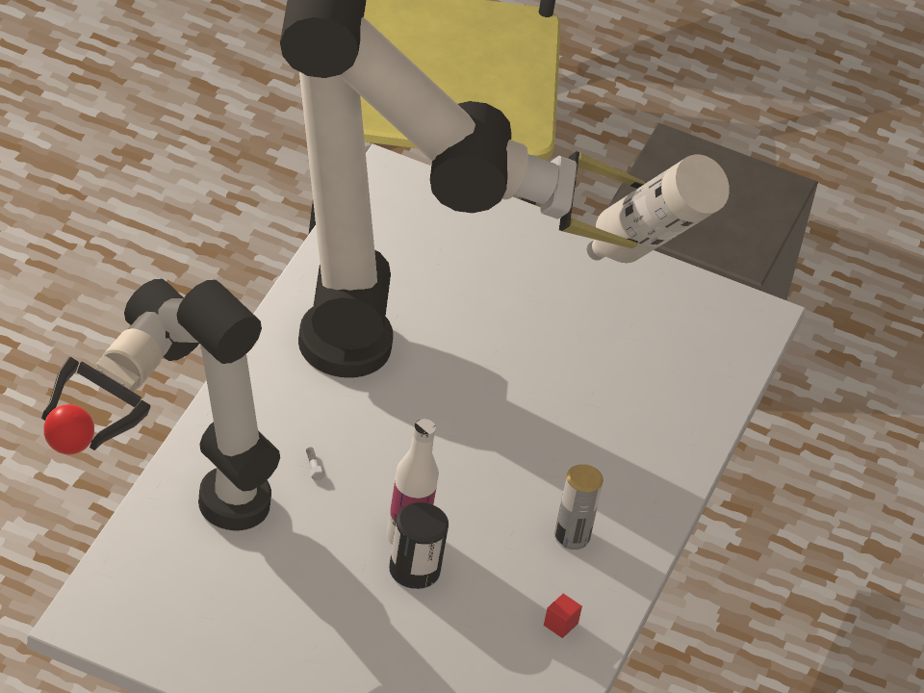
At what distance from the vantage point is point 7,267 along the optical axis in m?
6.351

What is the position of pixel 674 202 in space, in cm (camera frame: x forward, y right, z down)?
(474.5, 30.0, -20.3)

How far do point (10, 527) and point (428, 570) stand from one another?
1364mm

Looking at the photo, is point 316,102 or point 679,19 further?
point 679,19

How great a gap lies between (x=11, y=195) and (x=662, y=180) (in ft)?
6.802

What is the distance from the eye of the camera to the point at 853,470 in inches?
245.89

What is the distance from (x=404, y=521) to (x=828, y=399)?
1820mm

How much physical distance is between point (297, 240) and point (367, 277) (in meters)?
1.544

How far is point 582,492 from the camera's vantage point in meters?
4.782

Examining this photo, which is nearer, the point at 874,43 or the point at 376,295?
the point at 376,295

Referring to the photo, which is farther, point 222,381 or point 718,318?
point 718,318

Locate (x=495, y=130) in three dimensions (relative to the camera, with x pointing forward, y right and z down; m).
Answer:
(4.749, 0.047, -0.305)

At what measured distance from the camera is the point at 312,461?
491.6 cm

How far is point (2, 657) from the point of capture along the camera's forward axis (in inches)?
224.24

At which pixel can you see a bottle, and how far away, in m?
[415, 474], 4.729 m

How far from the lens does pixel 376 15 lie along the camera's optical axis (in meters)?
6.281

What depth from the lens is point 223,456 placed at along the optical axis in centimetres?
474.1

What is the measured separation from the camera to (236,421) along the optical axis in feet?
15.303
